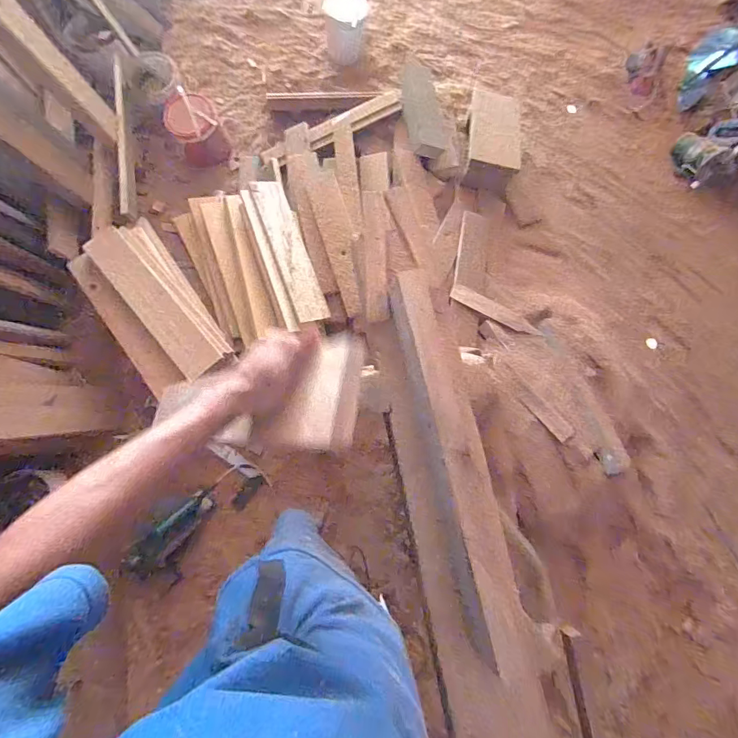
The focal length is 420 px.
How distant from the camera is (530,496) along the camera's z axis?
1.431 m

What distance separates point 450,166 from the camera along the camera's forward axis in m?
1.704

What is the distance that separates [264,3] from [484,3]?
3.649 feet

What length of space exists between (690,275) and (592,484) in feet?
3.308

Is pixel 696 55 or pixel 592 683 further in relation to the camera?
pixel 696 55

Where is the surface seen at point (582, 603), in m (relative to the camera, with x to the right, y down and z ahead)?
(0.725, 0.781, 1.514)

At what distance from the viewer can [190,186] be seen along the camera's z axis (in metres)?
1.641

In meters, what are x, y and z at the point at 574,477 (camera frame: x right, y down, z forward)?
(0.683, 0.346, 1.434)

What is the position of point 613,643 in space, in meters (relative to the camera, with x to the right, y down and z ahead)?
(0.793, 0.874, 1.457)

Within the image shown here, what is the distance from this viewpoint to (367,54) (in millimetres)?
1840

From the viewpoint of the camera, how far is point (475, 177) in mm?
1586

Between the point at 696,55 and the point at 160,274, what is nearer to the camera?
the point at 160,274

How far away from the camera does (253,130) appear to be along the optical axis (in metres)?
1.656

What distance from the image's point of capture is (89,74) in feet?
5.030

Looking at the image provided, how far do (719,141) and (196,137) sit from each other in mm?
2152

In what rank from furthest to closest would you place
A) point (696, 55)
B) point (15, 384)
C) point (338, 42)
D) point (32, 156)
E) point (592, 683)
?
point (696, 55), point (338, 42), point (592, 683), point (32, 156), point (15, 384)

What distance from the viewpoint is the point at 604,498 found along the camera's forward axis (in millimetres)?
1460

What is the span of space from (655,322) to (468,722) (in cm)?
168.6

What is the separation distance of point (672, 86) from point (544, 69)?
0.708m

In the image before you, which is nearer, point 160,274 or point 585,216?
point 160,274

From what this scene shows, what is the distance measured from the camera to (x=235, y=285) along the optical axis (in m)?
1.383

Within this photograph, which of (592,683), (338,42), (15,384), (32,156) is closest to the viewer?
(15,384)

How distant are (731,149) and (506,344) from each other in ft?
4.422
